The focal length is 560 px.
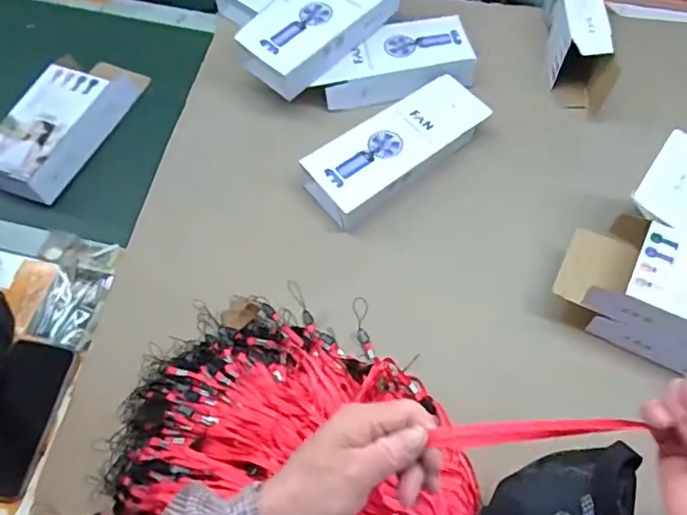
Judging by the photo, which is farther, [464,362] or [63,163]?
[63,163]

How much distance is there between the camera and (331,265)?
2.336ft

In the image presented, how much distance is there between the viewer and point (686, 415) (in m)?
0.298

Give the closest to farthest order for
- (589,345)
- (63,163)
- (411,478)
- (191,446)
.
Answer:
1. (411,478)
2. (191,446)
3. (589,345)
4. (63,163)

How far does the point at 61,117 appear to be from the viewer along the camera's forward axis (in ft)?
2.590

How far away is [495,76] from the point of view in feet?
2.632

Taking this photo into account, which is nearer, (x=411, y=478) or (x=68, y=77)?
(x=411, y=478)

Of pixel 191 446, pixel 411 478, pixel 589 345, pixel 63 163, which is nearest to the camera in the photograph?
pixel 411 478

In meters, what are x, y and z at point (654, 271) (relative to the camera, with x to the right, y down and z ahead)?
(0.326, 0.015, 0.559)

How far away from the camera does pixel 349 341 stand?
2.144 ft

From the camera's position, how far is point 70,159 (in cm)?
78.3

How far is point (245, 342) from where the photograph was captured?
0.632 meters

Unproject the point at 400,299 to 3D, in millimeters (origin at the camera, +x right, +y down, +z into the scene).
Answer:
(75, 54, 713)

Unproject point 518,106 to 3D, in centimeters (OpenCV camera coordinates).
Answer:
(25.1, -21.6, 77.7)

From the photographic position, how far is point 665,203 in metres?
0.581

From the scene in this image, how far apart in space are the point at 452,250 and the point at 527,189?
0.127 metres

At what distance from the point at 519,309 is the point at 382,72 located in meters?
0.379

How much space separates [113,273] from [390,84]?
0.448 m

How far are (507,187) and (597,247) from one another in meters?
0.160

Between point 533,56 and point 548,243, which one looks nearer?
point 548,243

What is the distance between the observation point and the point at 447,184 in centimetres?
72.6

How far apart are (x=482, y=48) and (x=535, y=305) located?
1.286ft

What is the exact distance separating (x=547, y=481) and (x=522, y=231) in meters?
0.320
